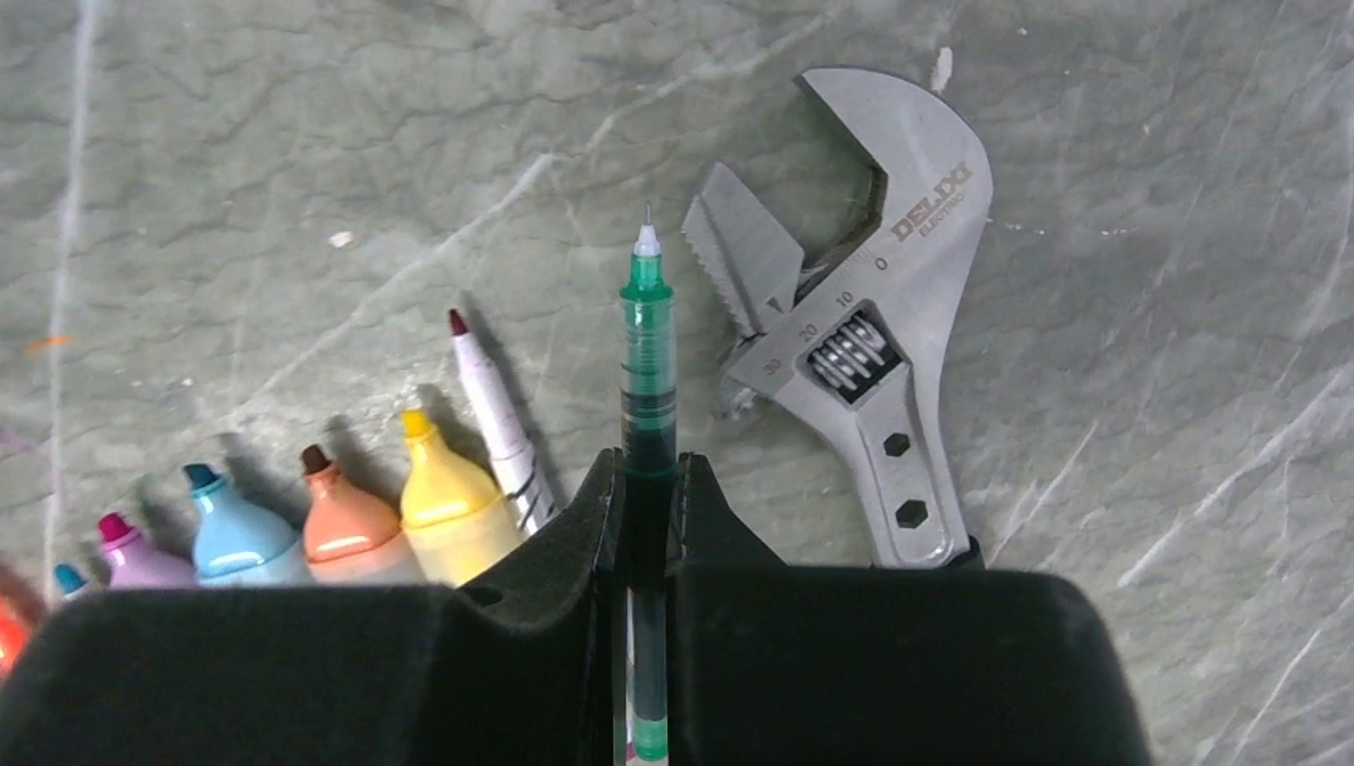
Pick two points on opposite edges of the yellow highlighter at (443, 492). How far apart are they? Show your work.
True size ≈ 2.0 cm
Edges: (403, 513), (484, 472)
Size in pixels = √((484 − 403)² + (513 − 472)²) = 91 px
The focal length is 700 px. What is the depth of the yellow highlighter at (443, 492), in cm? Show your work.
Depth = focal length × true size ÷ size in pixels = 700 × 2.0 ÷ 91 = 15.4 cm
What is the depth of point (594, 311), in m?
0.15
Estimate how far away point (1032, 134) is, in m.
0.15
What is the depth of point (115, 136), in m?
0.13
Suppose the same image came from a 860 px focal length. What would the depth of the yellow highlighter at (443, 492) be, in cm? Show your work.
Depth = focal length × true size ÷ size in pixels = 860 × 2.0 ÷ 91 = 18.9 cm
